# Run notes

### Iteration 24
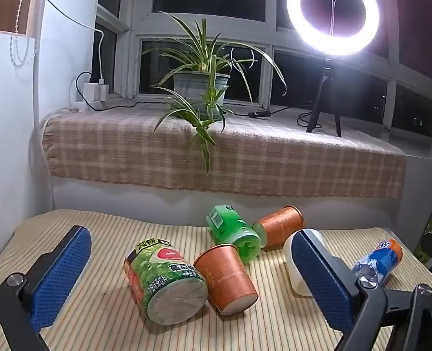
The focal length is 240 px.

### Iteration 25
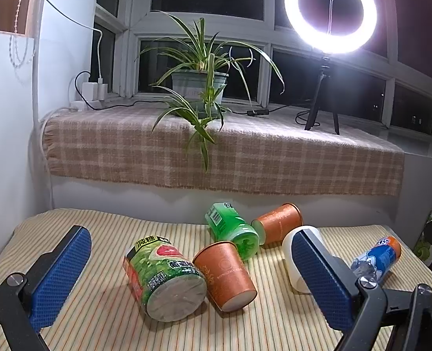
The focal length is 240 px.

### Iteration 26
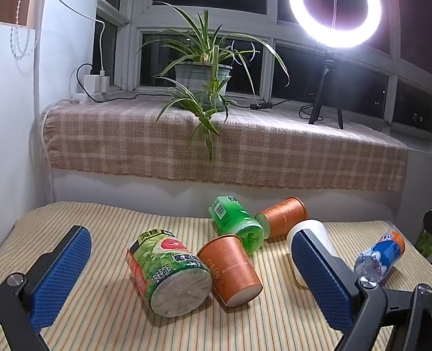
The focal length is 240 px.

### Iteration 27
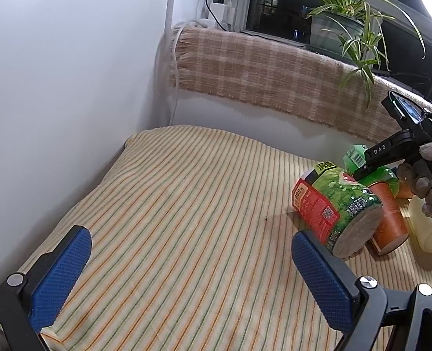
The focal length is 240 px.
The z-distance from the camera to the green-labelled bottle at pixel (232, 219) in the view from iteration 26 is 39.2 cm.
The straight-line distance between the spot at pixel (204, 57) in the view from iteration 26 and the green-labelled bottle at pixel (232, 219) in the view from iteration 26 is 37.6 cm.
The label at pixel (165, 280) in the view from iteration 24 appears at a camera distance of 23.6 cm.
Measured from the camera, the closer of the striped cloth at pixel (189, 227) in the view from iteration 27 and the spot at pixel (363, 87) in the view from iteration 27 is the striped cloth at pixel (189, 227) in the view from iteration 27.
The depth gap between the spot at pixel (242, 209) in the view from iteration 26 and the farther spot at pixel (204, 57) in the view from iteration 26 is 10.2 cm.
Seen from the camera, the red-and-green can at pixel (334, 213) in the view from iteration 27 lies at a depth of 22.6 cm.
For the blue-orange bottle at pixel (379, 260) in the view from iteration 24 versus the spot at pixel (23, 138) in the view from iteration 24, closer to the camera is the blue-orange bottle at pixel (379, 260) in the view from iteration 24.
